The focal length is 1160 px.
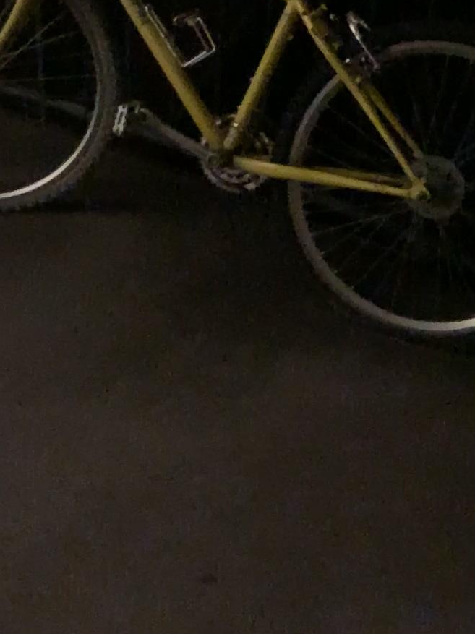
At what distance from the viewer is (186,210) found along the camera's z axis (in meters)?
2.60

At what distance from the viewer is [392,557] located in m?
1.85

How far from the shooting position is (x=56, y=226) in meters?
2.54

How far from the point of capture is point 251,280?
2.41m

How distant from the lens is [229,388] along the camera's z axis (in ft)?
7.08

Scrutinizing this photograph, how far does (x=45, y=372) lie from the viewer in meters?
2.18

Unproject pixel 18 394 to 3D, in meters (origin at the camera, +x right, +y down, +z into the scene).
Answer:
(-0.39, 0.13, 2.13)

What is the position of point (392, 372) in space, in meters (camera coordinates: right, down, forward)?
(0.29, 0.10, 2.20)

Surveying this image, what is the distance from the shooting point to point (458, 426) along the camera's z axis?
2.08 meters

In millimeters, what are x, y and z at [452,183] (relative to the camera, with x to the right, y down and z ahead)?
(417, -258, 2233)

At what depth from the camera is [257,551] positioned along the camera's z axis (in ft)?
6.10

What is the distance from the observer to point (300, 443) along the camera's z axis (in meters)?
2.05
